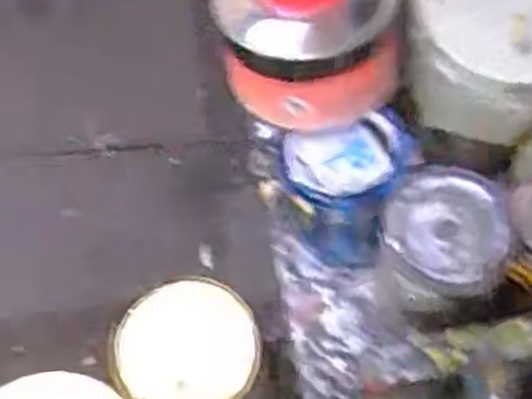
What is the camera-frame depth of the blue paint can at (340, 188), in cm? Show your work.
Opposite edges: (360, 119), (360, 267)
Physical size across the view ≈ 9.3 cm
Size in pixels = 267 - 119 = 148 px
Focal length ≈ 840 px
Distance from the camera = focal length * physical size / size in pixels = 840 * 9.3 / 148 = 52.8 cm
